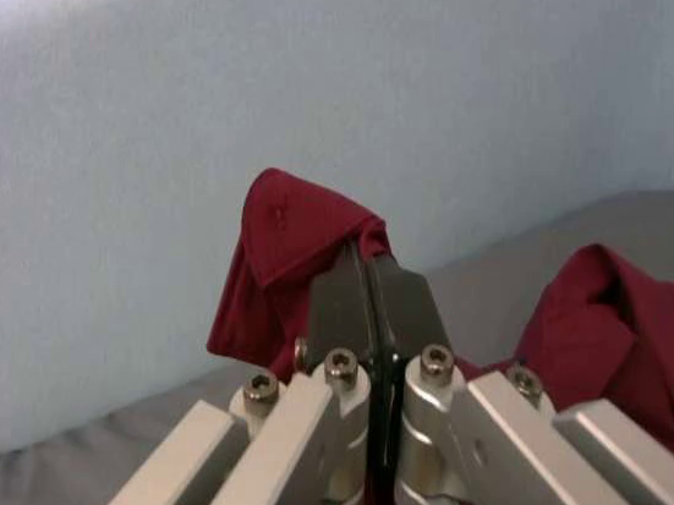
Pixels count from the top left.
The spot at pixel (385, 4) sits 43.2 cm from the camera.
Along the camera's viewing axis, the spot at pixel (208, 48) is 39.9 cm out.
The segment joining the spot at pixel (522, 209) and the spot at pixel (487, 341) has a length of 21.8 cm.
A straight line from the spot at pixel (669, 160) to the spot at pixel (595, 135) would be 11.8 cm long.
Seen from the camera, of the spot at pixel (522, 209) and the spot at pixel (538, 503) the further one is the spot at pixel (522, 209).
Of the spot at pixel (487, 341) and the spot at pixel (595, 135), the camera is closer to the spot at pixel (487, 341).
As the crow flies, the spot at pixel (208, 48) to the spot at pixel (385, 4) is 19.0 cm.
